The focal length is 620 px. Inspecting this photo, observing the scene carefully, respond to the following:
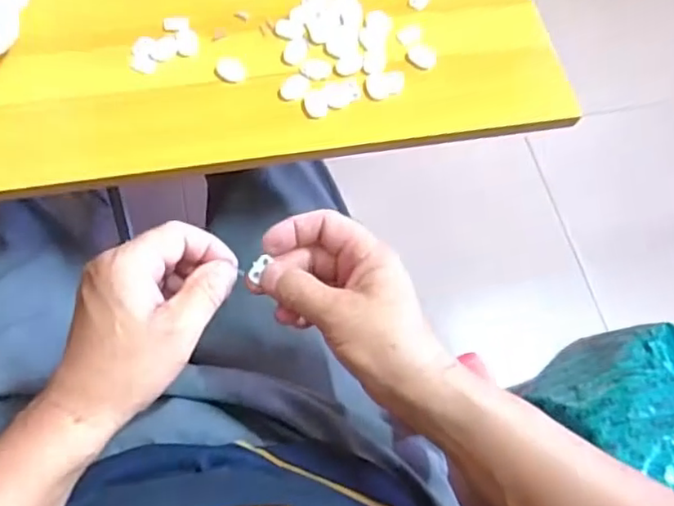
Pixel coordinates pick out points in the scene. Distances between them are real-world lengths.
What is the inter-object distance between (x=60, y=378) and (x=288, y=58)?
29.9cm

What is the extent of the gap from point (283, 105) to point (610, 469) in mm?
326

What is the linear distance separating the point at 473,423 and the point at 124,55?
0.376 m

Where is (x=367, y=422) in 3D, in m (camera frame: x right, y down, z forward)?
(0.021, 0.123, 0.460)

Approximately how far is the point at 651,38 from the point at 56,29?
1434 mm

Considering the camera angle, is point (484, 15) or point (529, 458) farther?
point (484, 15)

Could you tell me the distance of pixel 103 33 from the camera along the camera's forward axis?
48.5cm

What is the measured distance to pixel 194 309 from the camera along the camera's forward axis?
0.344 m

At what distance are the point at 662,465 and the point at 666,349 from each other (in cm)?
14.2

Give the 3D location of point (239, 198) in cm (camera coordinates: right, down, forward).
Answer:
(-9.0, -5.0, 56.5)

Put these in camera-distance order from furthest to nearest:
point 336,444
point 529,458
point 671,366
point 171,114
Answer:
point 671,366, point 171,114, point 336,444, point 529,458

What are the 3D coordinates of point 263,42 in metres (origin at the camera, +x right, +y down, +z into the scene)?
(-0.060, -0.171, 0.499)

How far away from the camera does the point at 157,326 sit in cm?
33.1

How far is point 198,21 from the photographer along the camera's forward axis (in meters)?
0.502

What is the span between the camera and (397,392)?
0.350 metres

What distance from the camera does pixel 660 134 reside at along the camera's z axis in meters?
1.492

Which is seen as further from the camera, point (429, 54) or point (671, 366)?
point (671, 366)

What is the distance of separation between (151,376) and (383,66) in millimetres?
305

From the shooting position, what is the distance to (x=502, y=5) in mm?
529

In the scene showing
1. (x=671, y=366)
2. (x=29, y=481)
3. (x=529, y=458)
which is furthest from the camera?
(x=671, y=366)

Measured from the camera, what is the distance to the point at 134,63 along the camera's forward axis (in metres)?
0.484

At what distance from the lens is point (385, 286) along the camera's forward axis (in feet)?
1.194

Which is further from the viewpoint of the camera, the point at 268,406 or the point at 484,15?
the point at 484,15
